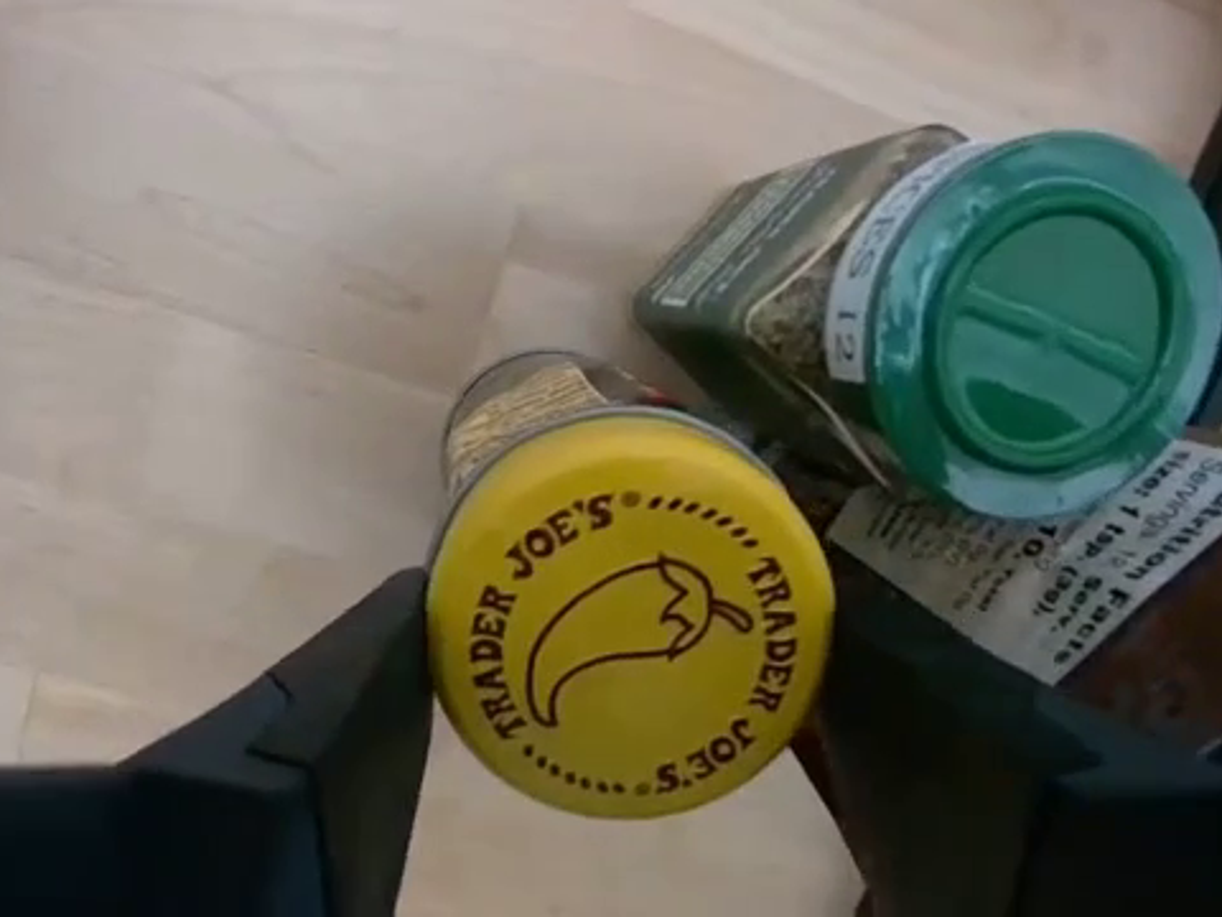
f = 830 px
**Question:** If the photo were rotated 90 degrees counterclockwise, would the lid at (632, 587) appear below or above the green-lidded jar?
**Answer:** Below.

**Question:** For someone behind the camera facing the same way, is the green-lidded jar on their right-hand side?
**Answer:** Yes.

